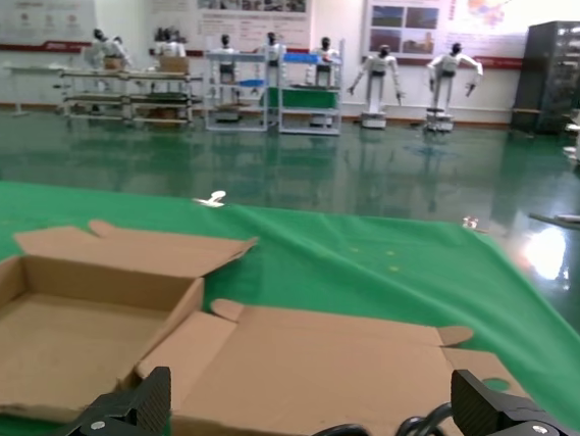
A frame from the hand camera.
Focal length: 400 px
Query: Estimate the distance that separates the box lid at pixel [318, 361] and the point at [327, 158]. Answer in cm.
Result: about 422.5 cm
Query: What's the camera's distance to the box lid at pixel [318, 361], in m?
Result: about 0.402 m
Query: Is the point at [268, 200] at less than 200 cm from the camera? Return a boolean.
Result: false
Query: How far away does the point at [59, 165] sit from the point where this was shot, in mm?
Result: about 3977 mm
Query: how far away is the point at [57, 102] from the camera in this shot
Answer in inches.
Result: about 244.1 in
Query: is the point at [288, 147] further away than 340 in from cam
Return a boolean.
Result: false
